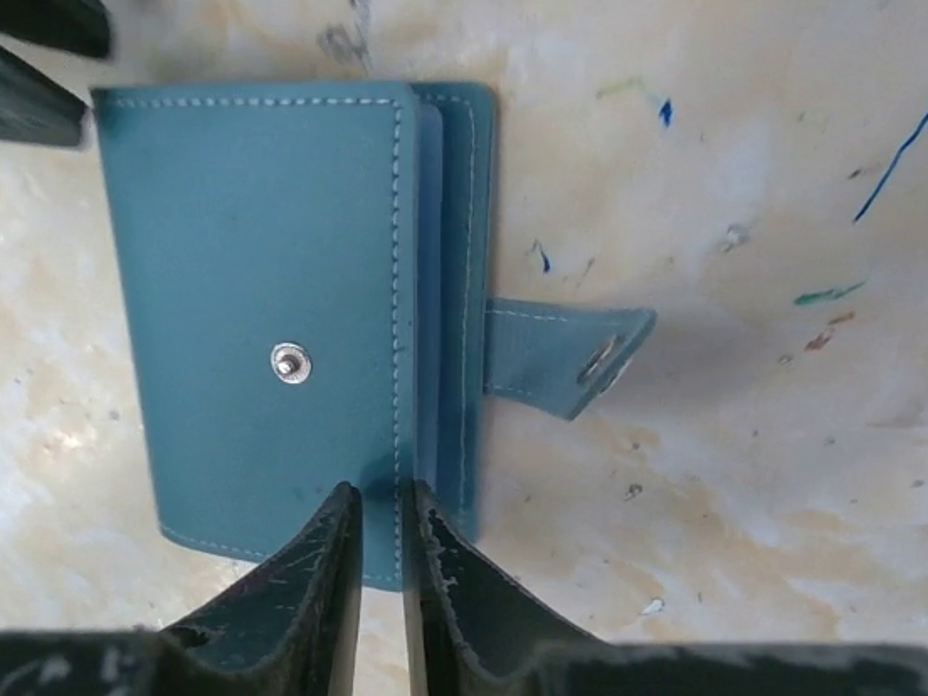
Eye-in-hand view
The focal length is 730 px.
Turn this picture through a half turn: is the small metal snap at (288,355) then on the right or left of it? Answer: Right
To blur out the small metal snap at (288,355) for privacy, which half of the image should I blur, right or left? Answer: Left
